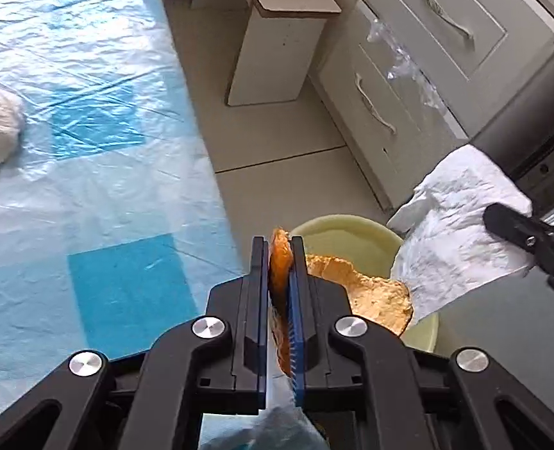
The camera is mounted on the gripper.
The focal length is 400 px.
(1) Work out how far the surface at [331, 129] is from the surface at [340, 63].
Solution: 17.2 centimeters
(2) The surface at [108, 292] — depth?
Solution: 17.2 centimeters
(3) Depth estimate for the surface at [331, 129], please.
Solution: 85.3 centimeters
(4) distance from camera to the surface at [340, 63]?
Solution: 71.2 centimeters
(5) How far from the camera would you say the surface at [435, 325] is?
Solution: 42.0 centimeters
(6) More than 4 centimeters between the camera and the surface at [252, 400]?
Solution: Yes
